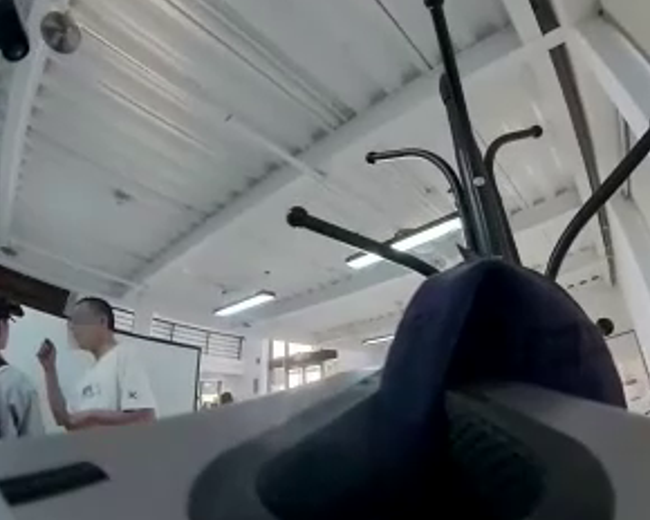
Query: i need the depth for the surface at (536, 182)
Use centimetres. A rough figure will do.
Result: Looks like 249cm.
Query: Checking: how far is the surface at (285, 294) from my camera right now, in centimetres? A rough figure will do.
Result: It's roughly 488cm from the lens.
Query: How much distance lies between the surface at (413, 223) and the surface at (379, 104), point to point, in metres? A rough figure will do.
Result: Approximately 1.51m.
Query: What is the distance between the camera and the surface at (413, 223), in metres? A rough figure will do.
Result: 3.12m from the camera.
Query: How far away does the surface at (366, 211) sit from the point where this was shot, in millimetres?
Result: Roughly 2923mm.
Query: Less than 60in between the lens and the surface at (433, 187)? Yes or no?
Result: No.
